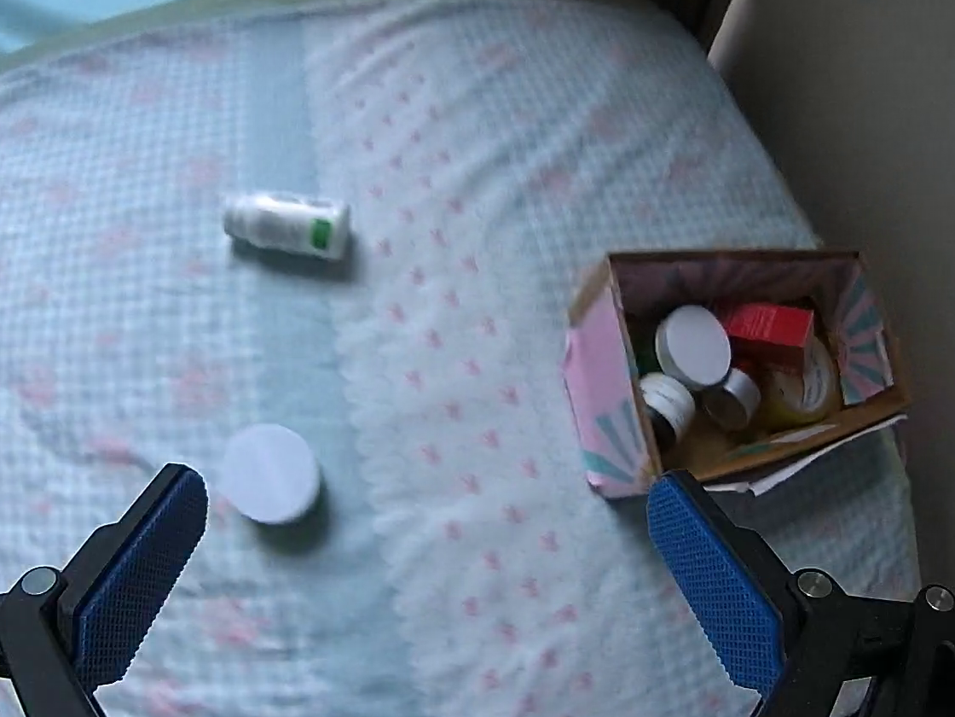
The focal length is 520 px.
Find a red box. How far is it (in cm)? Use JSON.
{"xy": [767, 333], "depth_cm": 39.6}
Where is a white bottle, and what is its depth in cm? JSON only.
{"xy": [269, 221], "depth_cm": 43.6}
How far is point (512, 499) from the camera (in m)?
0.403
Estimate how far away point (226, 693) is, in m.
0.301
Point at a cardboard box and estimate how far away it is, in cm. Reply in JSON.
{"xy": [653, 287], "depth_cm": 41.2}
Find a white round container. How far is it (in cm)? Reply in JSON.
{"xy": [691, 341], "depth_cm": 40.4}
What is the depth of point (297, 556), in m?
0.361
